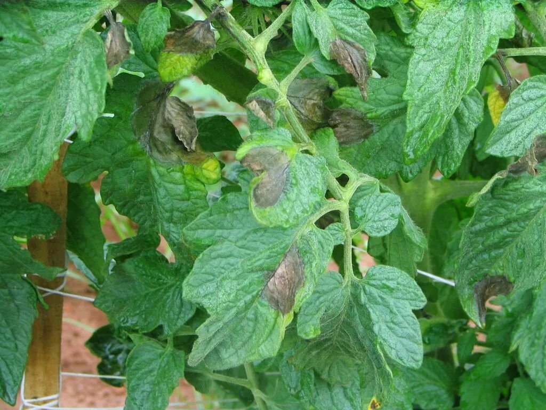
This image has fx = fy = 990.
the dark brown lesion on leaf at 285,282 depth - 41.5 centimetres
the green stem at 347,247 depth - 44.0 centimetres
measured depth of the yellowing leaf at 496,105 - 51.4 centimetres
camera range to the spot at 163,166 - 45.4 centimetres
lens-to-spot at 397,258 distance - 49.5 centimetres
